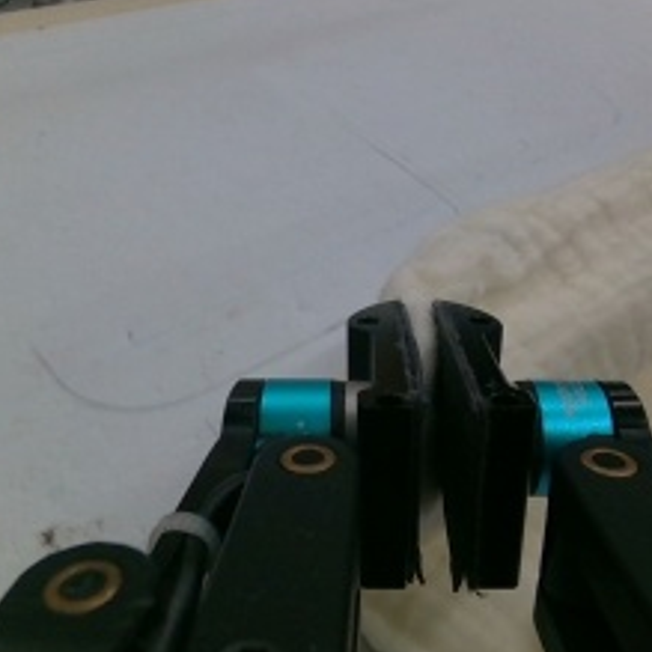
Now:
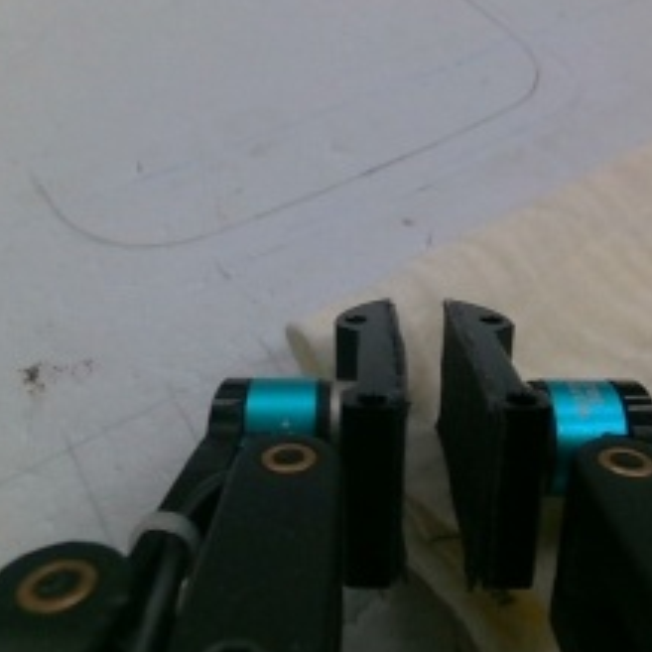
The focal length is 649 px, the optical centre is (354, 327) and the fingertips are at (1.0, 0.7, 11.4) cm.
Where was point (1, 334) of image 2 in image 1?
[17, 502]
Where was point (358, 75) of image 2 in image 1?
[315, 239]
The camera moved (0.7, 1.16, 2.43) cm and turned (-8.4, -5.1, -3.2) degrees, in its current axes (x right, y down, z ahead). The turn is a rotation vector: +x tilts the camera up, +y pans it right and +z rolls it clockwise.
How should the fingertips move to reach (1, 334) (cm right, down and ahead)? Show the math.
Same point in image 1: (17, 502)
Lens distortion: small
With the camera's turn undone = (17, 502) rotated by (8.4, 5.1, 3.2) degrees = (89, 382)
Shift in x = 89 - 1 = 88 px
Pixels from centre = 89 - 354 = -265 px
Depth = (focal length * move right - pixels from centre * move ahead) / shift = (649 * 0.7 - (-265) * 2.43) / 88 = (454.3 - (-643.95)) / 88 = 1098.25 / 88 = 12.5 cm
Right of the camera = (x - centre x) * depth / focal length = (1 - 354) * 12.5 / 649 = -6.8 cm
Down from the camera = (y - centre y) * depth / focal length = (334 - 327) * 12.5 / 649 = 0.1 cm
Offset = (right, down, depth) - fingertips = (-6.8, 0.1, 12.5) - (1.0, 0.7, 11.4) = (-7.8, -0.6, 1.1) cm
Between the fingers? no
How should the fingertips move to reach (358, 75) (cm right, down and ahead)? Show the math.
Same point in image 1: (315, 239)
Lens distortion: small
With the camera's turn undone = (315, 239) rotated by (8.4, 5.1, 3.2) degrees = (380, 139)
Shift in y = 139 - 75 = 64 px
Pixels from centre = 139 - 327 = -188 px
Depth = (focal length * move down - pixels from centre * move ahead) / shift = (649 * 1.16 - (-188) * 2.43) / 64 = (752.84 - (-456.84)) / 64 = 1209.68 / 64 = 18.9 cm
Right of the camera = (x - centre x) * depth / focal length = (358 - 354) * 18.9 / 649 = 0.1 cm
Down from the camera = (y - centre y) * depth / focal length = (75 - 327) * 18.9 / 649 = -7.3 cm
Offset = (right, down, depth) - fingertips = (0.1, -7.3, 18.9) - (1.0, 0.7, 11.4) = (-0.9, -8.0, 7.5) cm
Between the fingers? no
